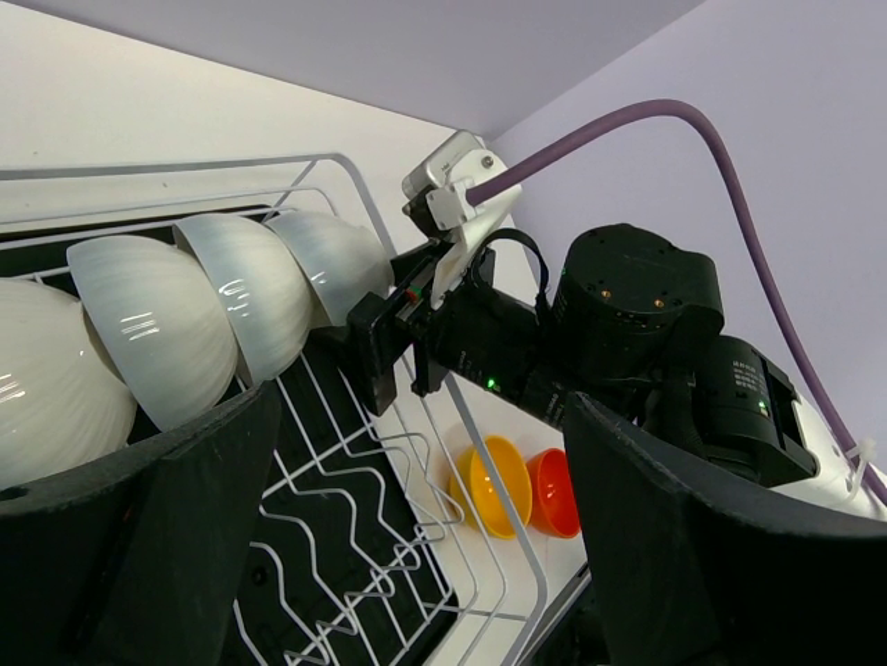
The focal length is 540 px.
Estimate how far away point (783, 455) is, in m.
0.264
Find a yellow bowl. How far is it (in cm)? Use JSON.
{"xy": [509, 464], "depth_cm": 63.7}
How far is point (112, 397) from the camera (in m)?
0.261
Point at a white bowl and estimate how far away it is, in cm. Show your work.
Pixel: (153, 305)
Opposite edges: (106, 346), (213, 290)
Apparent size = √((213 - 106)² + (346 - 290)²) = 121 px
Actual size ≈ 6.2 cm
Depth = focal length × actual size / apparent size = 540 × 6.2 / 121 = 27.7 cm
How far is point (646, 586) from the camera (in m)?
0.088
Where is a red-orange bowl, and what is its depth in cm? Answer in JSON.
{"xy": [556, 514], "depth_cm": 70.6}
